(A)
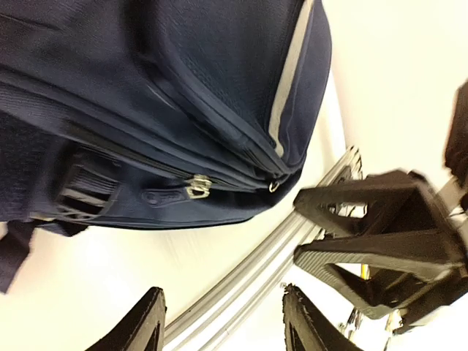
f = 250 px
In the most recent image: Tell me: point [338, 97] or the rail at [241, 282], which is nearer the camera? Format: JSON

{"result": "rail at [241, 282]"}

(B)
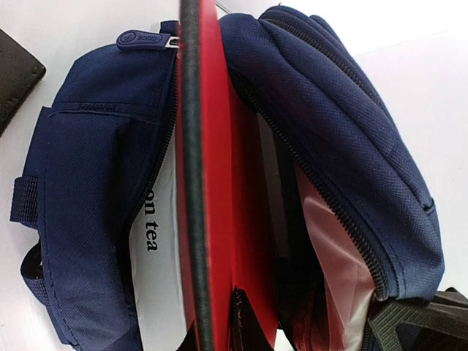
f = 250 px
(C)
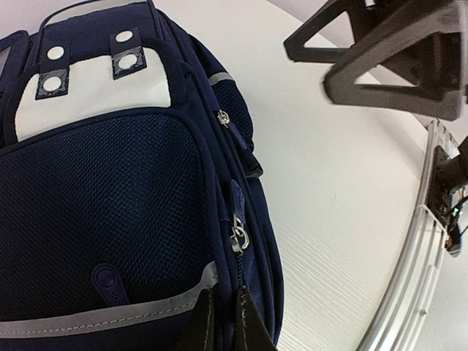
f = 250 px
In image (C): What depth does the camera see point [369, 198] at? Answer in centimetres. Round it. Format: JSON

{"result_cm": 33}

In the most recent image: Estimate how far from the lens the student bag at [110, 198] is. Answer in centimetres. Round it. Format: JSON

{"result_cm": 12}

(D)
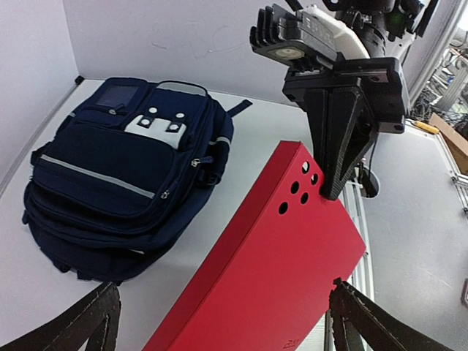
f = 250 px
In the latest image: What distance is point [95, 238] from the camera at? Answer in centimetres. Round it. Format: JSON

{"result_cm": 30}

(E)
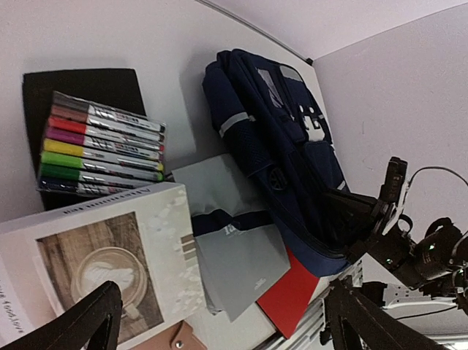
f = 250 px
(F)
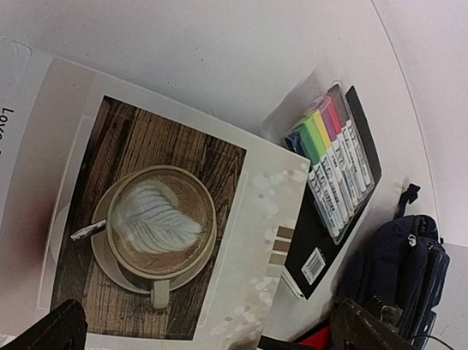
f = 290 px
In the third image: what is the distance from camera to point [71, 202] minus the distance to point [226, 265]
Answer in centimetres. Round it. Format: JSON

{"result_cm": 2}

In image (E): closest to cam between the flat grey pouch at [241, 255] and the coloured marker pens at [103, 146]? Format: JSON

{"result": "coloured marker pens"}

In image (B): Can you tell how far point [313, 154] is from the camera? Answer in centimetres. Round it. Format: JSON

{"result_cm": 9}

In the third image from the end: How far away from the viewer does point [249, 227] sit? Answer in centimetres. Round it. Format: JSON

{"result_cm": 14}

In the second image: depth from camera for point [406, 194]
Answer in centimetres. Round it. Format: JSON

{"result_cm": 7}

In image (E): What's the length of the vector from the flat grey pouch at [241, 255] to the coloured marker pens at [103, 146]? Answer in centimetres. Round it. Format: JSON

{"result_cm": 23}

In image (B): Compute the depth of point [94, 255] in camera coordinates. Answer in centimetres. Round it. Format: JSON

{"result_cm": 11}

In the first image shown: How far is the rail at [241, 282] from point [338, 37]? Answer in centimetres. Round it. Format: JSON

{"result_cm": 63}

